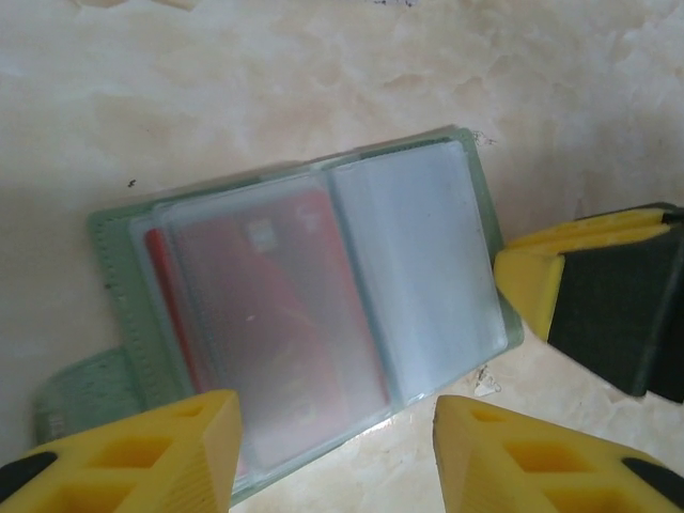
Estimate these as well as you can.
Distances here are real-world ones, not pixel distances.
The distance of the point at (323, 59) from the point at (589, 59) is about seventeen centimetres.
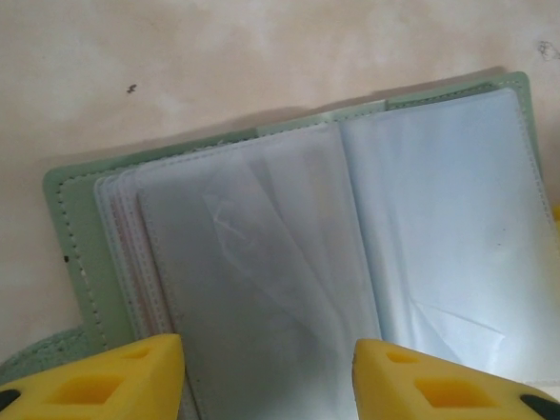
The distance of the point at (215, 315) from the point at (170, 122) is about five centimetres.
